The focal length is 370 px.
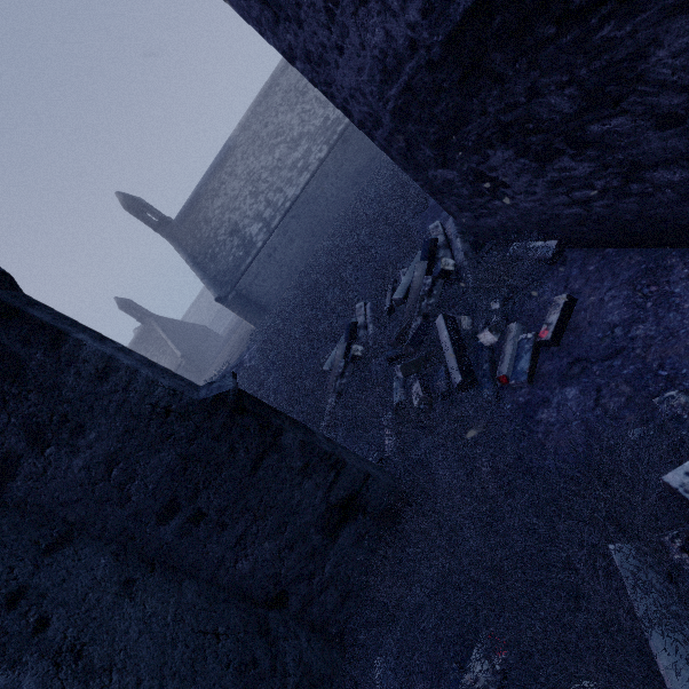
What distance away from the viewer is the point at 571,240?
3.88m

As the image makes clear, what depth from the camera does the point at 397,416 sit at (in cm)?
396

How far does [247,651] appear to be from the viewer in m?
2.43

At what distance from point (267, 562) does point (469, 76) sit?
3.97m

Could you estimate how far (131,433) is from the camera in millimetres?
2437

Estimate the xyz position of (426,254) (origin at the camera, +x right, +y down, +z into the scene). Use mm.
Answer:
(1265, -1396, 5692)

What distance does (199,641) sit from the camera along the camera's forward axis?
7.51 ft

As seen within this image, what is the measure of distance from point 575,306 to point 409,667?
3199 mm

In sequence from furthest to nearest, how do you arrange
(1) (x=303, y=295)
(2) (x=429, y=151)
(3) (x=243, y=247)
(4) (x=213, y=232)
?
(4) (x=213, y=232), (3) (x=243, y=247), (1) (x=303, y=295), (2) (x=429, y=151)

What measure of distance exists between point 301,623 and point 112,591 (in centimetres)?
146

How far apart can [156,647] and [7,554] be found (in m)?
0.98

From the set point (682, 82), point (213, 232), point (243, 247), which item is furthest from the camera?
point (213, 232)

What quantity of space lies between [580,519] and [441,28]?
3211mm

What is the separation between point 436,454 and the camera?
3.38 meters

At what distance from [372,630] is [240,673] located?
1089 mm

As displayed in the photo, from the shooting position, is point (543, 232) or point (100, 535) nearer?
point (100, 535)

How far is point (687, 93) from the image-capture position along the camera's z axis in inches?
75.2

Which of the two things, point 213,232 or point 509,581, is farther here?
point 213,232

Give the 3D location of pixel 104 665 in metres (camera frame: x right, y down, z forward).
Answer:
(-1.24, 1.66, 1.89)

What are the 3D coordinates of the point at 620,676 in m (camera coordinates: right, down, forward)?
(1.20, 1.44, 1.62)

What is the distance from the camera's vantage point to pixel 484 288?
4123 mm

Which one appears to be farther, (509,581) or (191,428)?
(191,428)

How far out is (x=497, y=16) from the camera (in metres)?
2.17
